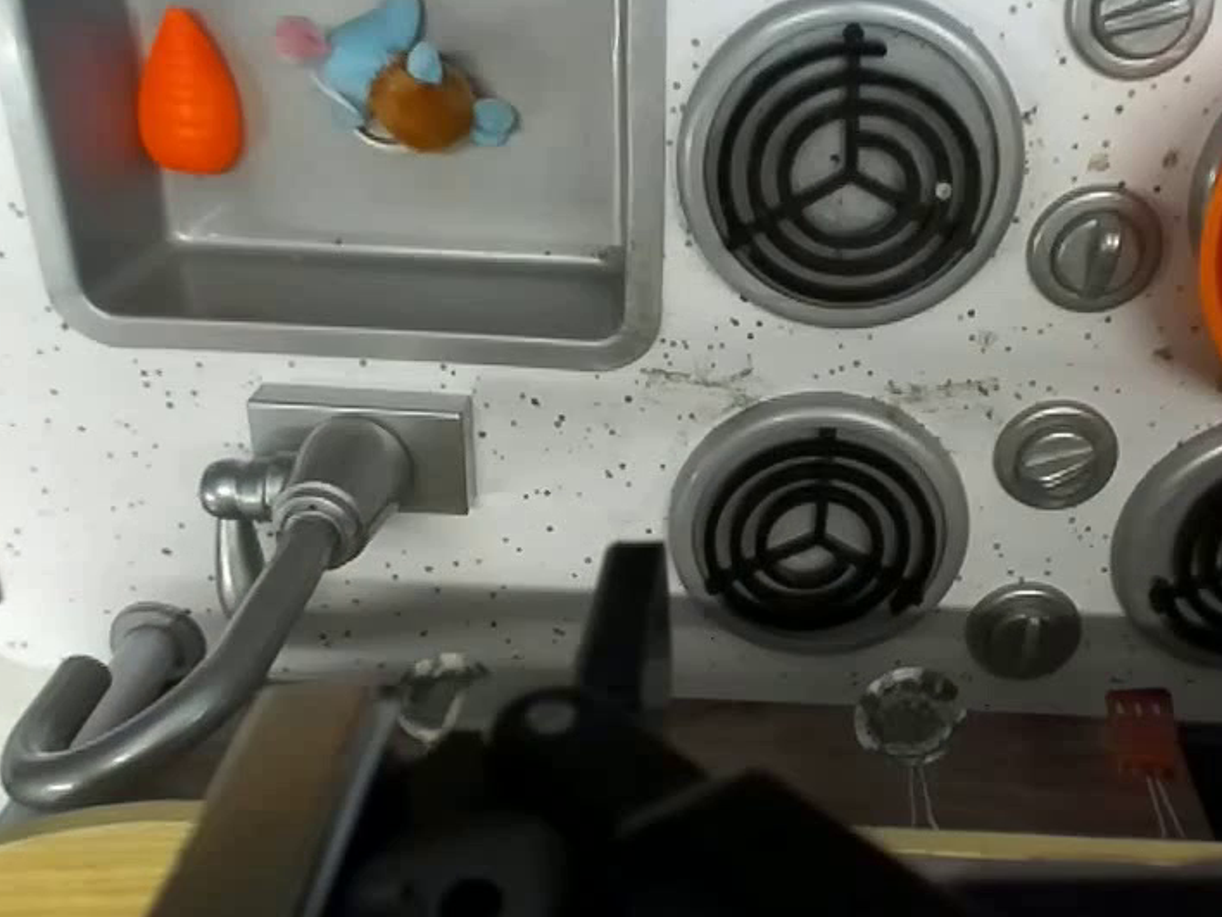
[request] Work out how long the orange carrot-shaped toy at (190, 101) is.
[reply] 2.7 inches
[request] I'd like to know the distance between the silver faucet at (335, 506) and the grey sink at (646, 128).
[reply] 7.5 inches
